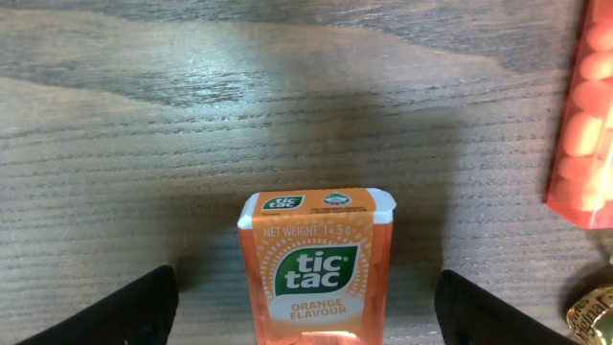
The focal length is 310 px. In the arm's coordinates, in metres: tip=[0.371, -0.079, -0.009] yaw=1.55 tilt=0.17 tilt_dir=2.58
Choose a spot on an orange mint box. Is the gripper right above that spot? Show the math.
Orange mint box: pixel (317, 264)
Where the gripper would land: (300, 288)
Error right in the image ≈ 0.005 m
Error up in the image ≈ 0.016 m
Image right, in the arm's axes = (cos(yaw), sin(yaw)) = (cos(1.55), sin(1.55)) = (0.021, 1.000)
Image up, in the arm's axes = (-sin(yaw), cos(yaw)) = (-1.000, 0.021)
Move = error right × image right + error up × image up = 0.005 × (0.021, 1.000) + 0.016 × (-1.000, 0.021) = (-0.016, 0.005) m
Target = tip + move = (0.371, -0.079) + (-0.016, 0.005) = (0.355, -0.074) m
Distance to move = √((-0.016)² + 0.005²) = 0.017 m
Lined up (within 0.02 m)? 0.017 < 0.02, so yes
